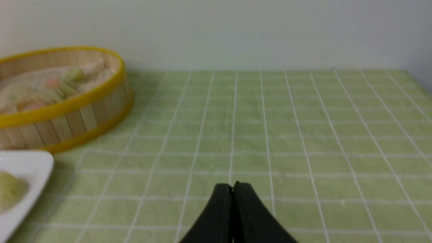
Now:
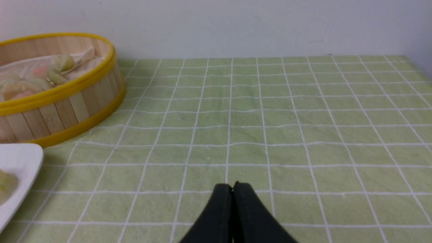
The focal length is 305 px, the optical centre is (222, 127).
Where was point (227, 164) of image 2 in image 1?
[230, 172]
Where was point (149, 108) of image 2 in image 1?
[156, 118]
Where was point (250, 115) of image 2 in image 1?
[253, 125]
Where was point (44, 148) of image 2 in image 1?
[54, 155]
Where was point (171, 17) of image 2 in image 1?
[178, 32]
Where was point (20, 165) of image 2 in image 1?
[31, 172]
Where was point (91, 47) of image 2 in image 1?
[101, 59]
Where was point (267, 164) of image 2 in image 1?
[269, 172]
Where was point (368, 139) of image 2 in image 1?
[367, 150]
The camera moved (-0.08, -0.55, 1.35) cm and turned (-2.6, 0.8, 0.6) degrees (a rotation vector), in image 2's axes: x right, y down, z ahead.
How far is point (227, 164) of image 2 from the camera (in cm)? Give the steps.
Same point in image 1: (230, 172)
Lens distortion: small
Corrected for the turn = (230, 172) rotated by (2.6, -0.8, -0.6) degrees = (226, 158)
Parallax in y = 158 − 164 = -6 px, too small to triangulate
Estimated depth ≈ 35.6 cm
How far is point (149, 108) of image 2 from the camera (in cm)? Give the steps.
Same point in image 1: (156, 118)
Lens distortion: small
Corrected for the turn = (156, 118) rotated by (2.6, -0.8, -0.6) degrees = (151, 105)
Parallax in y = 105 − 108 = -3 px, too small to triangulate
Estimated depth ≈ 46.5 cm
